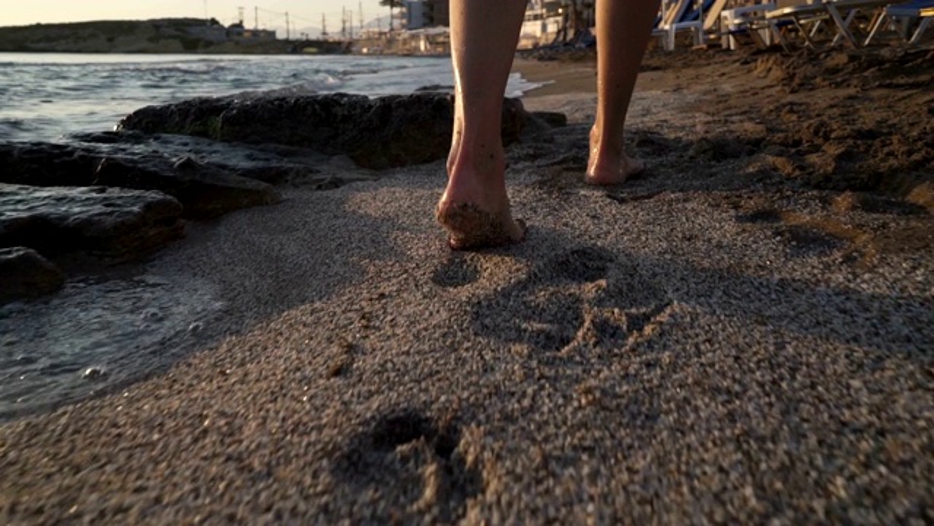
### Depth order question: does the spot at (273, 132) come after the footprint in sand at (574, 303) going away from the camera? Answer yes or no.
Yes.

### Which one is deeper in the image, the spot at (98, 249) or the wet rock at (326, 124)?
The wet rock at (326, 124).

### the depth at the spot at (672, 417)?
19.0 in.

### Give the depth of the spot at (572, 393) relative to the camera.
20.1 in.

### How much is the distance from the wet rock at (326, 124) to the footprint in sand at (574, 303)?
41.1 in.

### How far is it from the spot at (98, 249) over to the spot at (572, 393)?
23.8 in.

